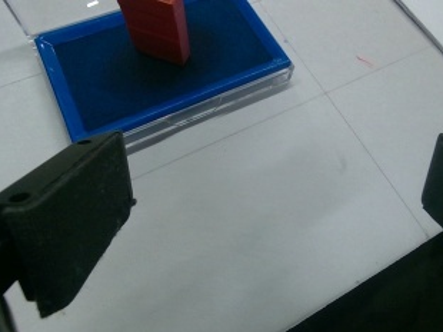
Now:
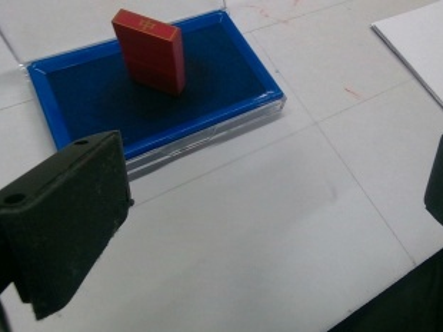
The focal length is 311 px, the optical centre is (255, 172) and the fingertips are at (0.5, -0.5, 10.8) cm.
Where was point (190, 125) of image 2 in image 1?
[196, 94]
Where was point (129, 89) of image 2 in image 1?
[134, 59]
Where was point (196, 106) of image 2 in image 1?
[201, 75]
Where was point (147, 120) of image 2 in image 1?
[153, 90]
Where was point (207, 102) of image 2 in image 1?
[213, 71]
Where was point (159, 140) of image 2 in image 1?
[165, 109]
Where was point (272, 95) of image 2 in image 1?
[279, 63]
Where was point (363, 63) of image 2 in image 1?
[377, 30]
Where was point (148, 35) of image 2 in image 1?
[149, 1]
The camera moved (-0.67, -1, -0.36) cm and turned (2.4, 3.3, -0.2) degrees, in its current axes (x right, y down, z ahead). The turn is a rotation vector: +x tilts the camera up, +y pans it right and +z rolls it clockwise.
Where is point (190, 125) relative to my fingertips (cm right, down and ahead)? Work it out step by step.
In image 1: (196, 94)
Lens distortion: small
Without the rotation = (196, 94) rotated by (-2.4, -3.3, 0.2) degrees = (178, 107)
Parallax in y = 107 − 125 = -18 px
Pixels from centre = 107 − 172 = -65 px
Depth = (focal length × move down − pixels from centre × move ahead) ÷ parallax = (311 × (-1) − (-65) × (-0.36)) ÷ (-18) = (-311 − 23.4) ÷ (-18) = -334.4 ÷ (-18) = 18.6 cm
Right of the camera = (x − centre x) × depth ÷ focal length = (190 − 255) × 18.6 ÷ 311 = -3.9 cm
Down from the camera = (y − centre y) × depth ÷ focal length = (125 − 172) × 18.6 ÷ 311 = -2.8 cm
From the fingertips = (right, down, depth) − fingertips = (-3.9, -2.8, 18.6) − (0.5, -0.5, 10.8) = (-4.4, -2.3, 7.8) cm
Between the fingers? no
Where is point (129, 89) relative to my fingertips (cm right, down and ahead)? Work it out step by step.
In image 1: (134, 59)
Lens distortion: small, but the shift is too small to rely on once the turn is undone
Estimated depth ≈ 18.8 cm
Right of the camera = (x − centre x) × depth ÷ focal length = (129 − 255) × 18.8 ÷ 311 = -7.6 cm
Down from the camera = (y − centre y) × depth ÷ focal length = (89 − 172) × 18.8 ÷ 311 = -5.0 cm
From the fingertips = (right, down, depth) − fingertips = (-7.6, -5.0, 18.8) − (0.5, -0.5, 10.8) = (-8.1, -4.5, 8.0) cm
Between the fingers? no
